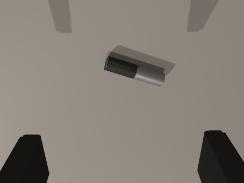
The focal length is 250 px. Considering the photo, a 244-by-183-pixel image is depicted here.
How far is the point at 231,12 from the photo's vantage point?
6.23 inches

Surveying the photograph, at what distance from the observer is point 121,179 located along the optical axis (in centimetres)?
27.9

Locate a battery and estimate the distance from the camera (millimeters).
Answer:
(134, 71), 176 millimeters

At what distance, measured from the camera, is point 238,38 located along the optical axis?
0.558 feet

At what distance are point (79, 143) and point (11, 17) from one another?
0.13 metres

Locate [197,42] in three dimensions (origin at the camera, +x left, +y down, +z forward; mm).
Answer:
(-52, -34, 172)

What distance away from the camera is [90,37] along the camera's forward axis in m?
0.17

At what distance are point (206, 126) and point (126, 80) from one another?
0.09 metres

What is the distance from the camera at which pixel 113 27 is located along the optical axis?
165 millimetres

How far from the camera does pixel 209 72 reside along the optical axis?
0.618 ft

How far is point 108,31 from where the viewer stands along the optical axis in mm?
167

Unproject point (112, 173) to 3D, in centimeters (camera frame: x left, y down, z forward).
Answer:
(1.1, 8.9, 27.3)

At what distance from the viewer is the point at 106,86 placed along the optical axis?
0.20m
